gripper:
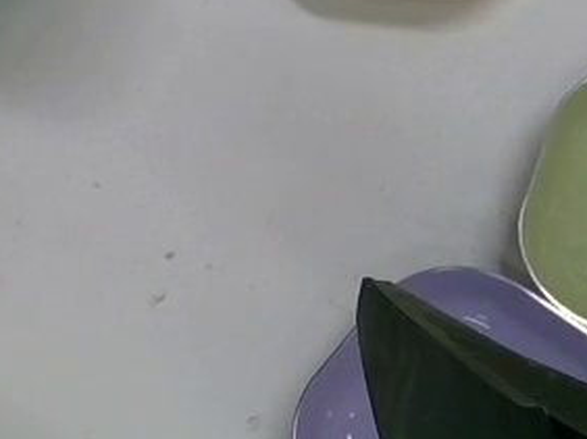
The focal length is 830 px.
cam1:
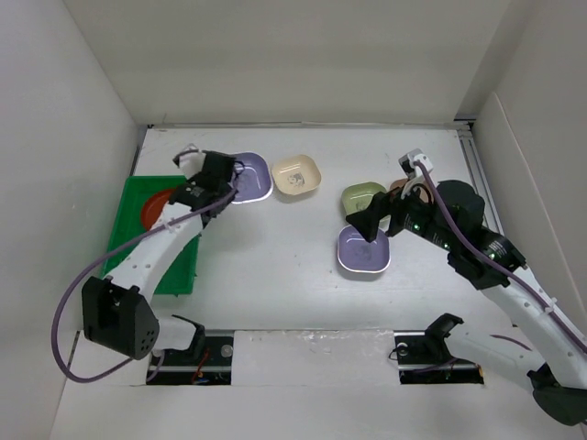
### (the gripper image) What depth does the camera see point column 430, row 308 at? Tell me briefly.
About 5.1 inches from the camera.

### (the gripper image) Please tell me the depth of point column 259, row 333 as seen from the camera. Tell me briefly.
I'd estimate 18.0 inches.

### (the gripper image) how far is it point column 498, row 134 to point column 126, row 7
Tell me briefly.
I get 10.0 inches.

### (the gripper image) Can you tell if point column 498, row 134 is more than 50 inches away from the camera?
no

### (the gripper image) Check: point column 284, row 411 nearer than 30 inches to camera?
yes

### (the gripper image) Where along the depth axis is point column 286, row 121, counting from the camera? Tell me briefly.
Maybe 19.6 inches.

